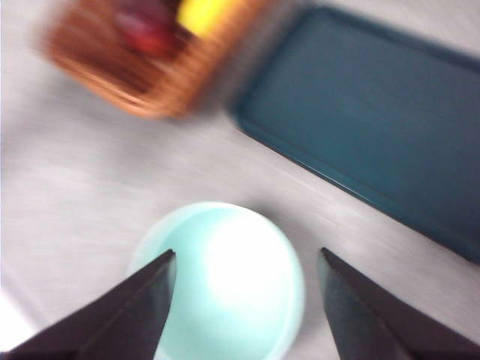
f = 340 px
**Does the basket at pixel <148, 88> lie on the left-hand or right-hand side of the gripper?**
Left

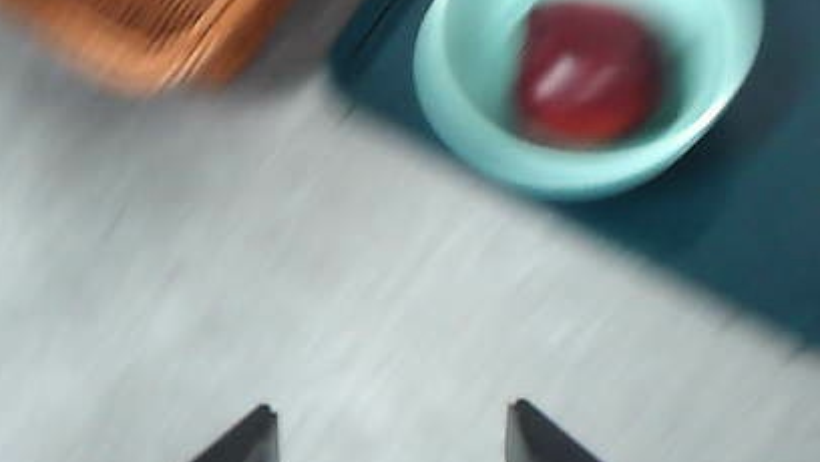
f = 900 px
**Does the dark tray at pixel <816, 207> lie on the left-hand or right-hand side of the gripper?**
Right

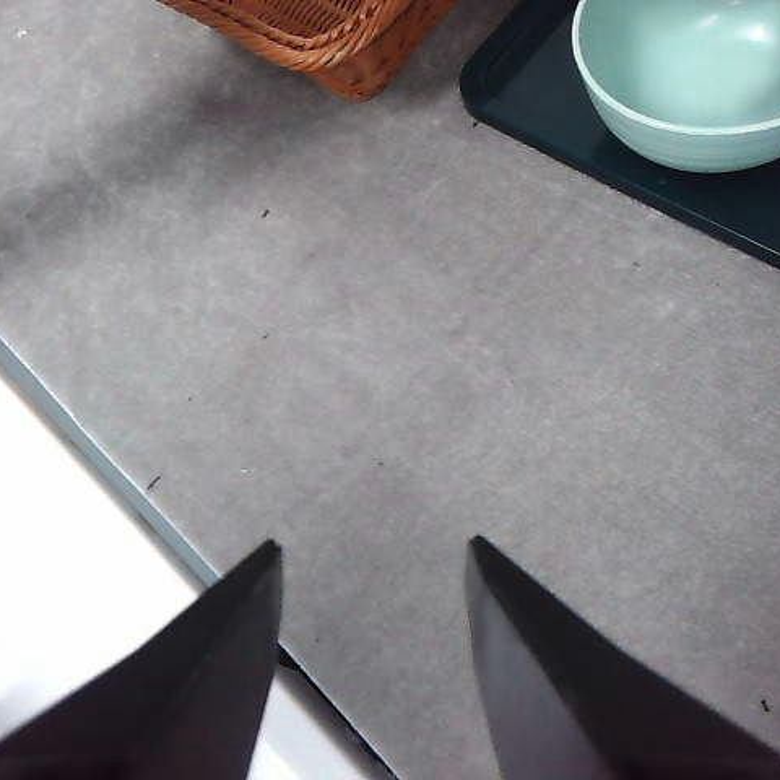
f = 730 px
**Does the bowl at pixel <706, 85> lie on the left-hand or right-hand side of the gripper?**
Right

